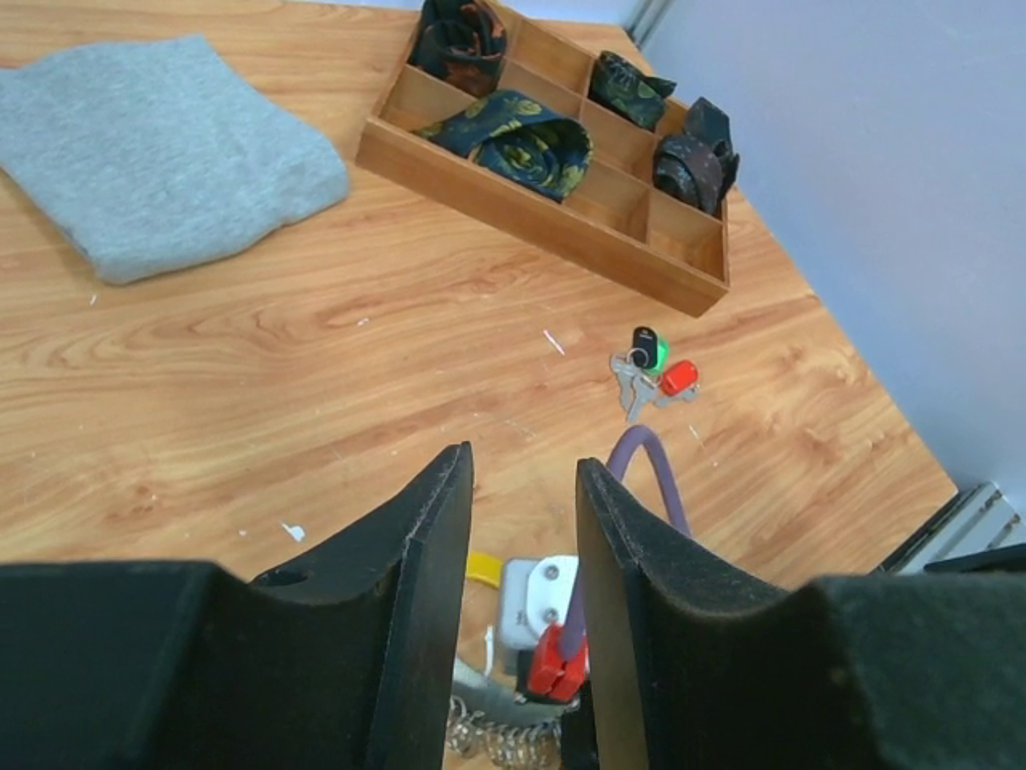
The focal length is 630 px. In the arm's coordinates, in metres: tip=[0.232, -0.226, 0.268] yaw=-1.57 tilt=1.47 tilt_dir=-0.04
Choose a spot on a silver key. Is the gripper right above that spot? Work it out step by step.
Silver key: at (643, 385)
Where the gripper would land: (338, 656)
Offset right in the picture ≈ 0.211 m
Offset up in the picture ≈ 0.238 m
Picture right, in the arm's axes = (cos(yaw), sin(yaw)) = (cos(-1.57), sin(-1.57)) = (0.001, -1.000)
Picture up, in the arm's axes = (-sin(yaw), cos(yaw)) = (1.000, 0.001)
Move = offset right · picture right + offset up · picture up = 0.211 · (0.001, -1.000) + 0.238 · (1.000, 0.001) = (0.238, -0.211) m
Goal = tip + move = (0.232, -0.226) + (0.238, -0.211) = (0.470, -0.437) m
Length of the move = √(0.238² + (-0.211)²) = 0.318 m
Lined up (within 0.02 m)? 0.318 ≥ 0.02, so no
